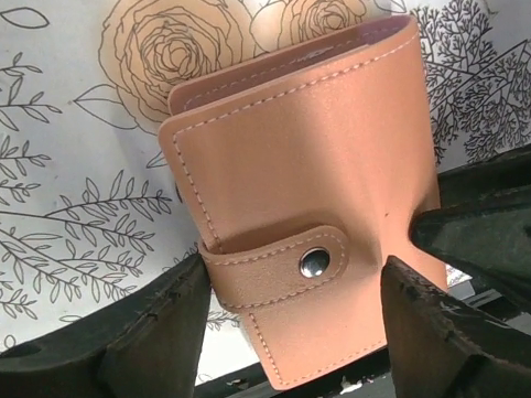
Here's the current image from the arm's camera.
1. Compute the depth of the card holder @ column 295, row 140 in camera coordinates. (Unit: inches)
About 4.8 inches
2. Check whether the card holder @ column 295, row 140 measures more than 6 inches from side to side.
No
